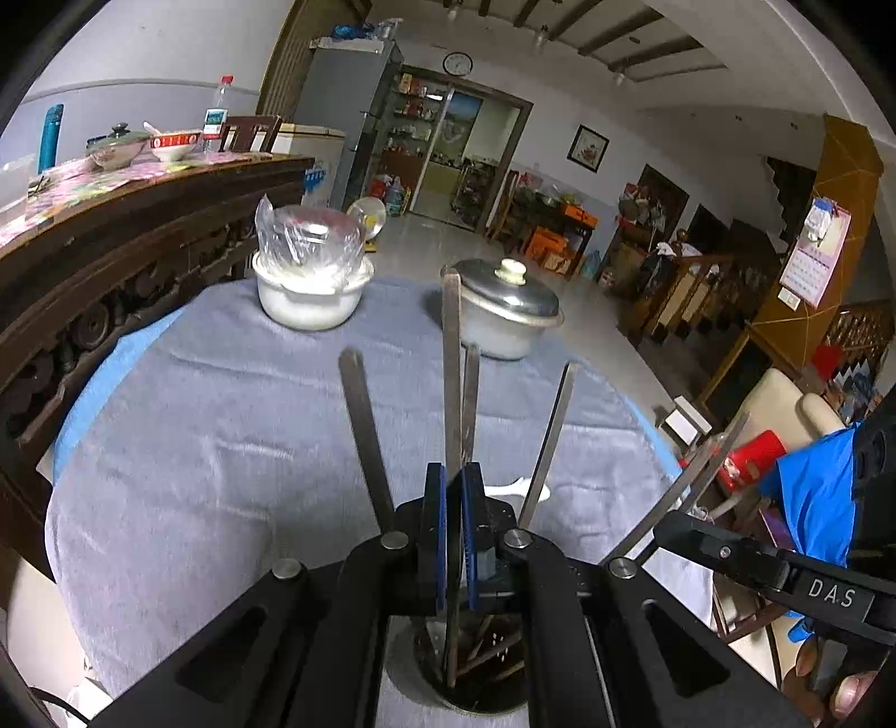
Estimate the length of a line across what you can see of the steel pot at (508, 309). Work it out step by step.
Real span ~ 16.7 cm
Opposite edges: (503, 259), (516, 359)
Apparent span = sqrt((516 - 503)**2 + (359 - 259)**2) = 101 px
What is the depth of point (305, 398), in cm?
36.4
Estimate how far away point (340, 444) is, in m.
0.334
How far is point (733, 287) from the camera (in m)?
2.516
